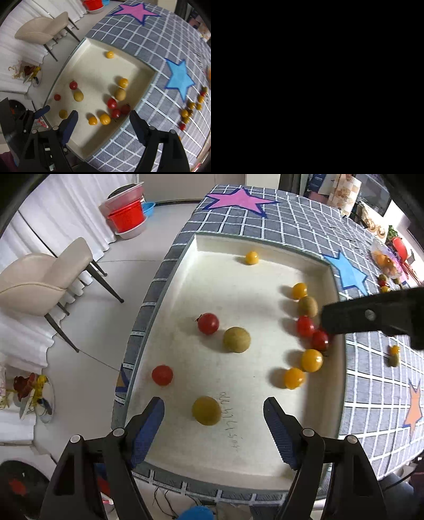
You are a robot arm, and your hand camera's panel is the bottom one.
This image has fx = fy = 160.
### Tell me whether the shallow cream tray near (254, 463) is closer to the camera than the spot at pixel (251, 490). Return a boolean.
False

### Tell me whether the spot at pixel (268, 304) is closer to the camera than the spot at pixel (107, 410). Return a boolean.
True

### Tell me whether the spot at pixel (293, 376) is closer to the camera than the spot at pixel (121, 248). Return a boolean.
True

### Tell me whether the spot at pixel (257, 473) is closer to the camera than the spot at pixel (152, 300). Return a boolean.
True

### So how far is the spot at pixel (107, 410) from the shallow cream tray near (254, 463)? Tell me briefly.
The distance is about 82.8 centimeters.

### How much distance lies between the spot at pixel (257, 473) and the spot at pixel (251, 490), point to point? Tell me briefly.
I'd say 3.3 centimeters.

